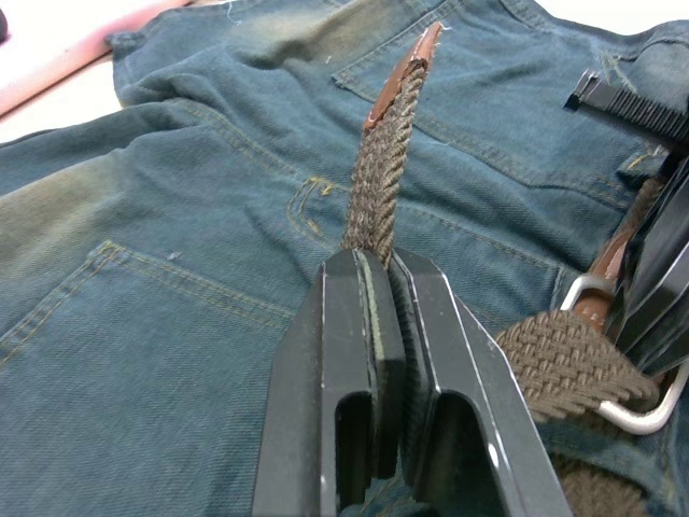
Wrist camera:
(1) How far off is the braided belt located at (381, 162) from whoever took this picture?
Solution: 98 millimetres
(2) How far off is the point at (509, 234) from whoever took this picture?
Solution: 199 millimetres
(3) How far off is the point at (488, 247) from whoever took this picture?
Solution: 197 millimetres
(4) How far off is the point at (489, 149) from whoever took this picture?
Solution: 248 millimetres
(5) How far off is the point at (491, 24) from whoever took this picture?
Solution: 346 millimetres
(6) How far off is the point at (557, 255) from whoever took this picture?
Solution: 188 millimetres
